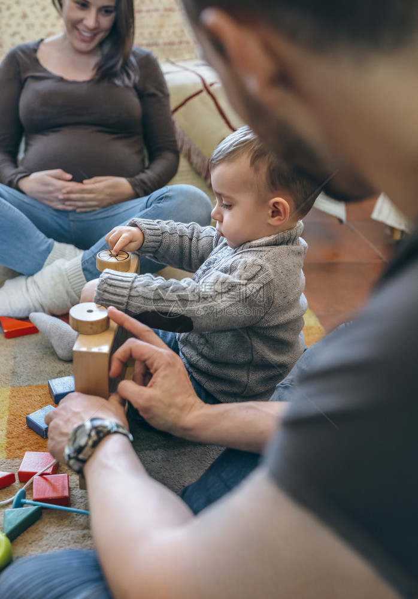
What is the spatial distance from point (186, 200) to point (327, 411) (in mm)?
855

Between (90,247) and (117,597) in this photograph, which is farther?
(90,247)

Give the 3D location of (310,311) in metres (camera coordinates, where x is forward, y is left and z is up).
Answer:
(1.07, -0.22, -0.02)

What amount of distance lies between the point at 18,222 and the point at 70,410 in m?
0.68

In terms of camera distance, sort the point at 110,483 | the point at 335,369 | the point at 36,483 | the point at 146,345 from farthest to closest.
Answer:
the point at 36,483, the point at 146,345, the point at 110,483, the point at 335,369

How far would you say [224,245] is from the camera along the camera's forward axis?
0.77 metres

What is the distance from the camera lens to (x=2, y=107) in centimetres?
119

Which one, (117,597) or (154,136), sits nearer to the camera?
(117,597)

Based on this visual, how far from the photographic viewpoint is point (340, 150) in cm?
27

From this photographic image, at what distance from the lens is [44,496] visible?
2.17ft

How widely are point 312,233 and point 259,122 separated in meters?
0.86

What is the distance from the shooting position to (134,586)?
32cm

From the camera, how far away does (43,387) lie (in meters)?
0.89

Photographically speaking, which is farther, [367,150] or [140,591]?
[140,591]

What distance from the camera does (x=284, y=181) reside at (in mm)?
659

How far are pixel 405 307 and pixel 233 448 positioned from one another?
1.26 feet

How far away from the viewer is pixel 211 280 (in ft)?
2.17

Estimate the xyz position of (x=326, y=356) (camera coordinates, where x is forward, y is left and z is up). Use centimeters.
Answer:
(26, -6, -3)

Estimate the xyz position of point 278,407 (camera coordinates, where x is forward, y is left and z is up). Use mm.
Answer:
(568, -79, -122)

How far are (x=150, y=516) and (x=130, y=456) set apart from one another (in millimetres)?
96

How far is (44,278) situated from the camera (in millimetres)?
1083

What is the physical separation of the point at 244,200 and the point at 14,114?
0.79 metres

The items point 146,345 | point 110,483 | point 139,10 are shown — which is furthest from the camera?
point 139,10
